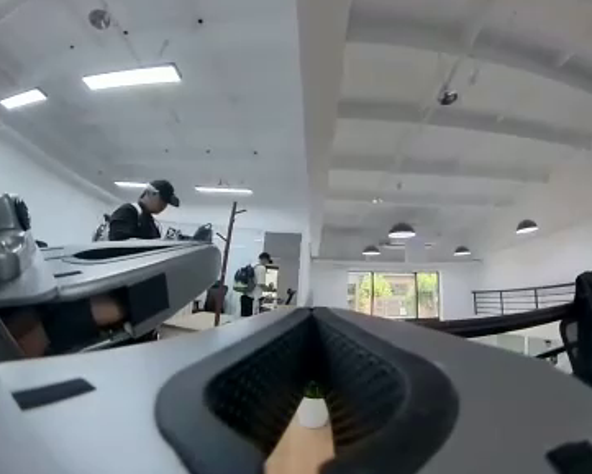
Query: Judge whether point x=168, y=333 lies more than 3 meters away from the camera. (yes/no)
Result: no
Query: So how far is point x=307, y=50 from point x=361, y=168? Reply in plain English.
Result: The estimated distance from point x=361, y=168 to point x=307, y=50 is 3.88 meters.
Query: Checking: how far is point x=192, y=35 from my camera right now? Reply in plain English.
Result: Point x=192, y=35 appears at a camera distance of 2.13 meters.
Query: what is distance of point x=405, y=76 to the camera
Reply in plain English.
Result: In this image, the depth of point x=405, y=76 is roughly 2.49 meters.
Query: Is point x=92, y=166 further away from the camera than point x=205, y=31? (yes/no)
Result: yes
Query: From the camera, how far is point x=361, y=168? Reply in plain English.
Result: The distance from the camera to point x=361, y=168 is 4.53 meters.
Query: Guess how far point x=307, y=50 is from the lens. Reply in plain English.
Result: In this image, the depth of point x=307, y=50 is roughly 0.89 meters.
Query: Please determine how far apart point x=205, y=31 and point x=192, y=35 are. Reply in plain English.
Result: The straight-line distance between point x=205, y=31 and point x=192, y=35 is 0.17 meters.
